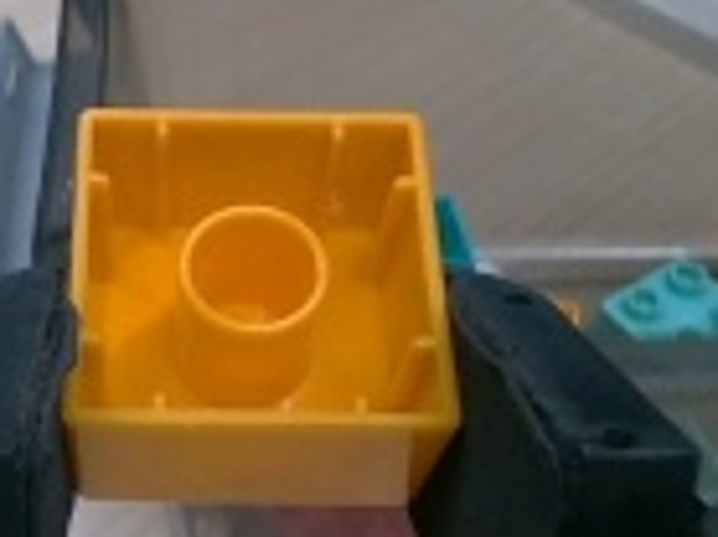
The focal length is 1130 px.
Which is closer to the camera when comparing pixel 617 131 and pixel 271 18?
pixel 271 18

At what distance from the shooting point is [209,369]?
107 mm

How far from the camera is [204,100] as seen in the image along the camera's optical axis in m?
0.307

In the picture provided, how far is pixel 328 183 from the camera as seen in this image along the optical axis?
5.02 inches

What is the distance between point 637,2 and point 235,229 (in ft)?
0.759

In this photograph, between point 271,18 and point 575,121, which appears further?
point 575,121

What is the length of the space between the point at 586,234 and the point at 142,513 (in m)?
0.166

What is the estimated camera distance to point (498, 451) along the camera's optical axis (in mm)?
88

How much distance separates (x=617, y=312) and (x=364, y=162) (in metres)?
0.209

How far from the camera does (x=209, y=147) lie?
0.398 feet

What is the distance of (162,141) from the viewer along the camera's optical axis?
4.58 inches

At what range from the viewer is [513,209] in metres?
0.360

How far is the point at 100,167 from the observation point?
0.389 feet

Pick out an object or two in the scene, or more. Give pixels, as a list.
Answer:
- orange toy brick [250,307]

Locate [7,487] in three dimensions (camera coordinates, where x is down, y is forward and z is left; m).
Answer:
(0.015, 0.072, 0.023)

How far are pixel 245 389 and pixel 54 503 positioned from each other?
2.9 centimetres

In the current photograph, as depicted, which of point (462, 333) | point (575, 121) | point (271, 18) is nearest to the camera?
point (462, 333)

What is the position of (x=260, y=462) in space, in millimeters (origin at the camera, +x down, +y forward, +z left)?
(17, 99, 9)
